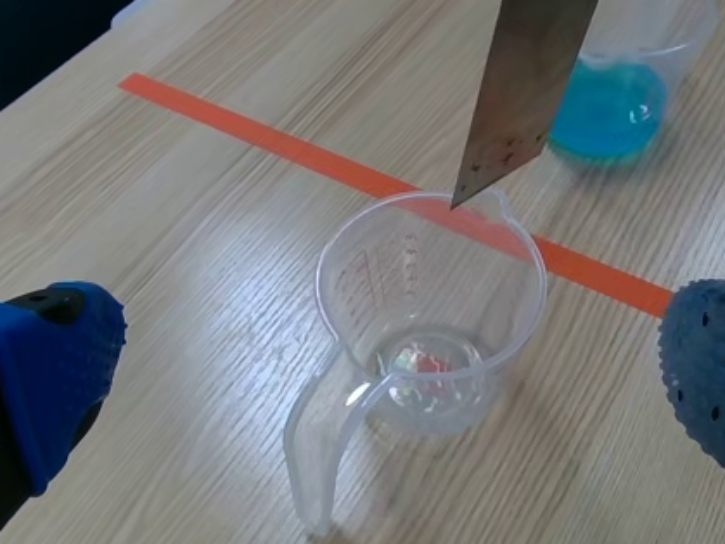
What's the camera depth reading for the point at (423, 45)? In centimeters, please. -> 51.6 centimetres.
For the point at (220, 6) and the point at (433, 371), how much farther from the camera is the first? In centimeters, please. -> 22.4 centimetres.
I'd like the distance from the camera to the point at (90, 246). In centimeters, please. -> 41.9 centimetres.
